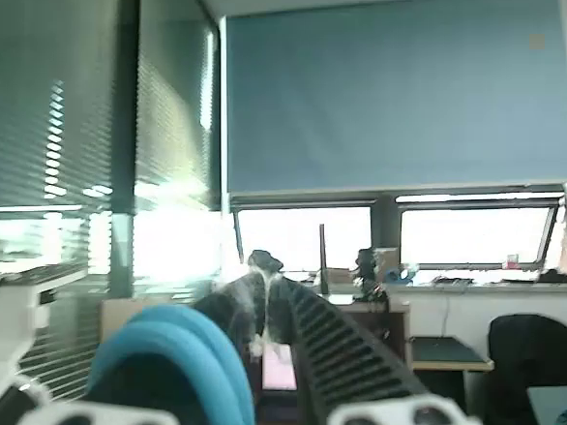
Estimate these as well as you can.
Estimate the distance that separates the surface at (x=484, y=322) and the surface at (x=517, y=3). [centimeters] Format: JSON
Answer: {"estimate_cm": 184.2}
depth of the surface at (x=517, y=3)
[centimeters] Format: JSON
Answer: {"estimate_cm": 253.8}
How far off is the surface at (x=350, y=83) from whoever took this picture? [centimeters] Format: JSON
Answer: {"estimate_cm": 253.9}
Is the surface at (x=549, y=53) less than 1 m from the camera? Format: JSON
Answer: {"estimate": false}
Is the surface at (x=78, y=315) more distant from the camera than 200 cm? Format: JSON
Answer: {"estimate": false}
